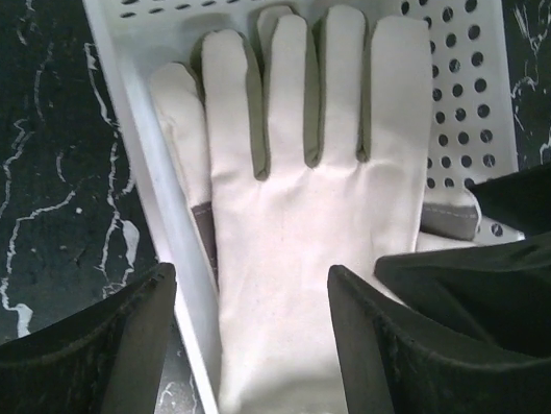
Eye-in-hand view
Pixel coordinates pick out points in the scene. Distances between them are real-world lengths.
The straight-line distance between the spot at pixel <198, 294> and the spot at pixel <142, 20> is 16.0 cm.
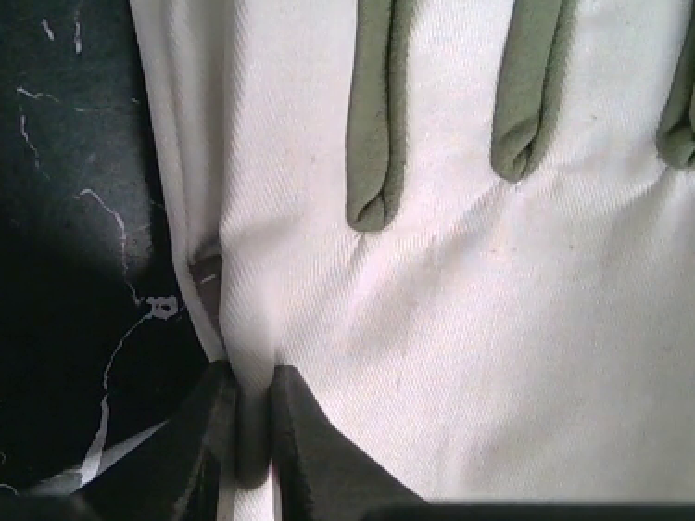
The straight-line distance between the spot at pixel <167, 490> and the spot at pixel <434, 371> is 9.5 cm.
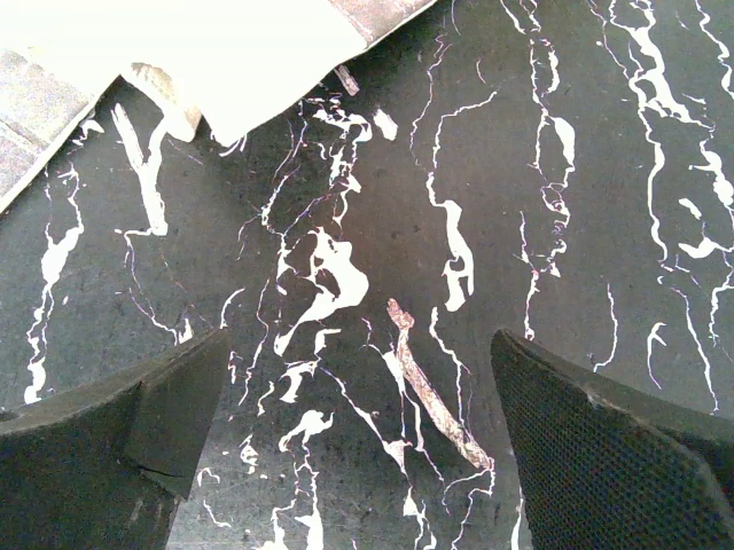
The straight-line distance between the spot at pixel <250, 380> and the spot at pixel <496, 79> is 18.9 cm.
